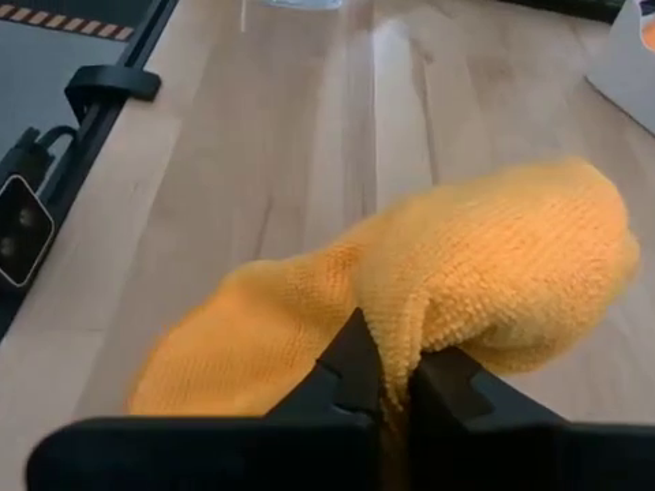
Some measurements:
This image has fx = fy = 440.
[INFO] pixel (x=149, y=242) / the towel seen at (x=388, y=313) distance: 21 centimetres
[INFO] nearer the camera, the towel seen at (x=388, y=313) or pixel (x=149, y=242): the towel seen at (x=388, y=313)
[INFO] nearer to lens (pixel (x=165, y=262) / pixel (x=242, y=113)): pixel (x=165, y=262)
[INFO] pixel (x=541, y=184) distance from lens: 10 centimetres
[INFO] Euclidean distance pixel (x=242, y=113) to pixel (x=392, y=288): 28 centimetres
[INFO] distance camera to pixel (x=392, y=288): 8 centimetres
